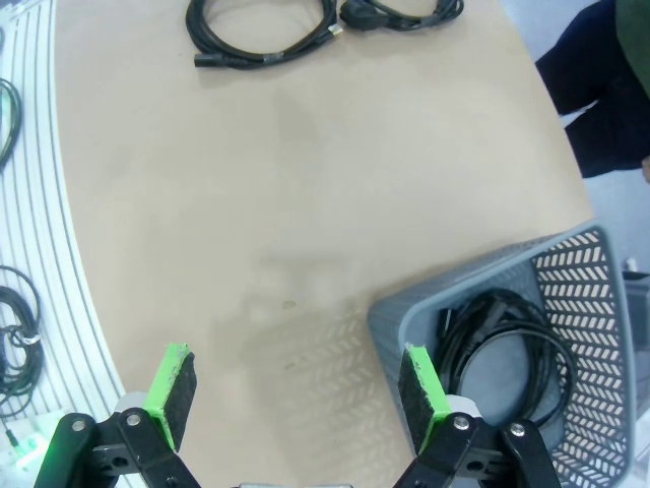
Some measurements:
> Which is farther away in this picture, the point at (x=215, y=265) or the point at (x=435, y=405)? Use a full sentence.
Ranking the point at (x=215, y=265) and the point at (x=435, y=405) by depth, the farther comes out as the point at (x=215, y=265).
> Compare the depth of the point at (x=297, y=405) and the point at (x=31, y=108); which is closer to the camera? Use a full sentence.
Between the point at (x=31, y=108) and the point at (x=297, y=405), the nearer to the camera turns out to be the point at (x=297, y=405).
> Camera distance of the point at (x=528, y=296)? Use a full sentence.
The camera sees the point at (x=528, y=296) at a depth of 14.7 inches.
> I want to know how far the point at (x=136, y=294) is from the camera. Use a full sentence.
Looking through the camera, the point at (x=136, y=294) is about 12.8 inches away.
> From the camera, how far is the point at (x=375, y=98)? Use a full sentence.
The range from the camera to the point at (x=375, y=98) is 14.4 inches.
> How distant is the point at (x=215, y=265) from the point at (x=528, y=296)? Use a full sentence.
The distance from the point at (x=528, y=296) to the point at (x=215, y=265) is 13.2 inches.
